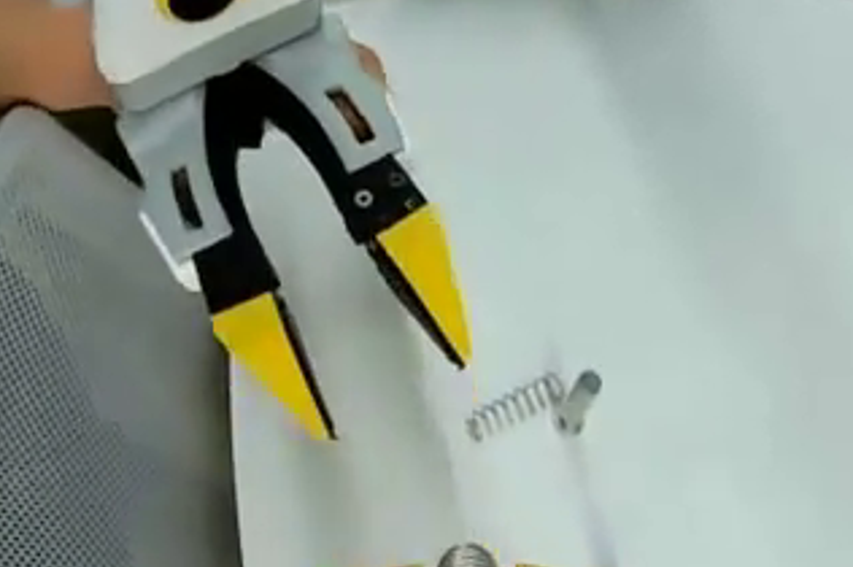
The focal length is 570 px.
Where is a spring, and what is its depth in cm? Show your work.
Pixel: (541, 392)
Edge pixels: (466, 430), (562, 385)
Size in the image = sqrt((562 - 466)**2 + (430 - 385)**2) = 106 px
Physical size ~ 5.8 cm
Depth = focal length * physical size / size in the image = 570 * 5.8 / 106 = 31.2 cm
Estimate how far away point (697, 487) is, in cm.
27.8
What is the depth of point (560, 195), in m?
0.371
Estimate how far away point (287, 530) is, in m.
0.275
